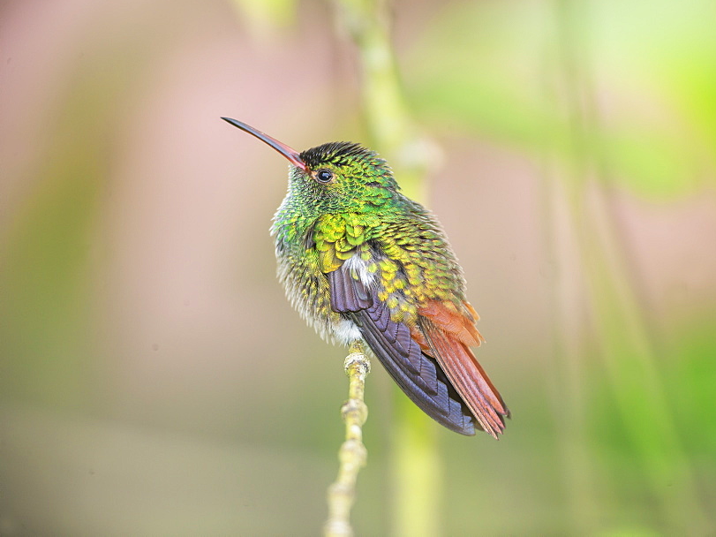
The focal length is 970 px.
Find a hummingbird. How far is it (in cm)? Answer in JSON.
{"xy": [380, 279], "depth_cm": 19.7}
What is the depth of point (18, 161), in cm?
21.5
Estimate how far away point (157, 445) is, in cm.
21.1
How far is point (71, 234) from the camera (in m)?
0.215
